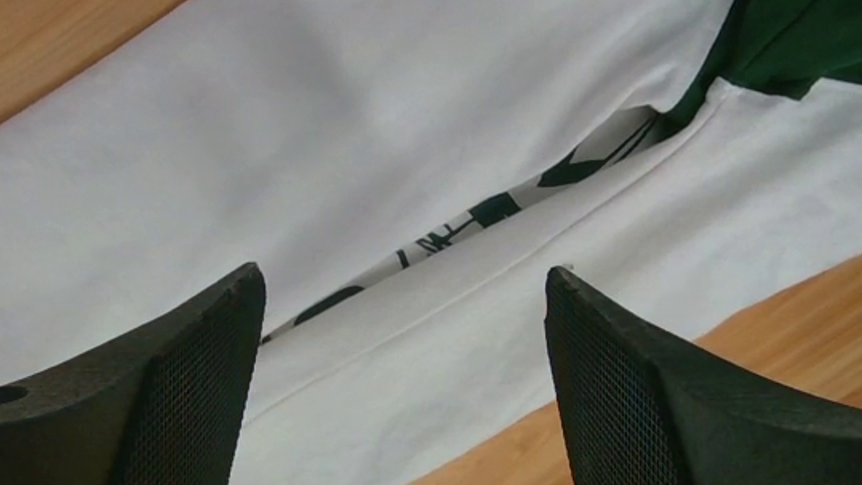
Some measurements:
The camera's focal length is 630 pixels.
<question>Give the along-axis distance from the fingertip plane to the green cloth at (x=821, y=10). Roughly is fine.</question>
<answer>10 centimetres.</answer>
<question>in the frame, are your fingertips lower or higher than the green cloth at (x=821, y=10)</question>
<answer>Lower.</answer>
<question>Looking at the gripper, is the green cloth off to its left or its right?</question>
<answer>Right.</answer>
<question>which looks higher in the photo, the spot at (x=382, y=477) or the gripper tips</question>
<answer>The gripper tips.</answer>
